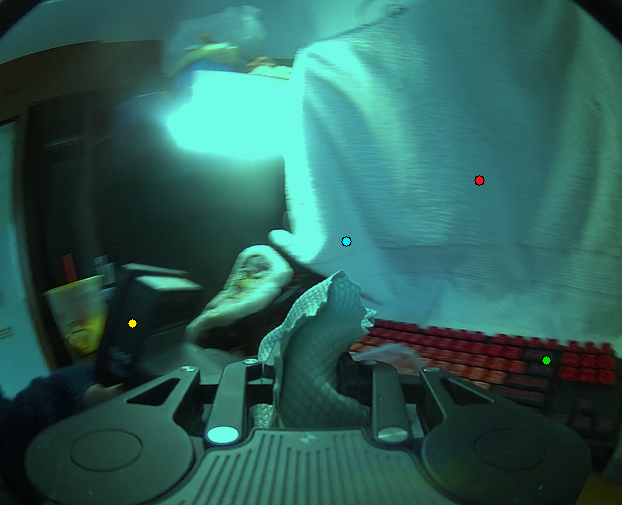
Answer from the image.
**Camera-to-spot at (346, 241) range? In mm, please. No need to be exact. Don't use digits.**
three hundred eighty-five millimetres

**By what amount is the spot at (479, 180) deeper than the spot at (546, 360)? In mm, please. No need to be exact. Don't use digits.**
seventy-three millimetres

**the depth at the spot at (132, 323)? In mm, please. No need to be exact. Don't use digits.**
one hundred fifty-one millimetres

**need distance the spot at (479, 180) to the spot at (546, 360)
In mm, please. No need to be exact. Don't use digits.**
one hundred ninety millimetres

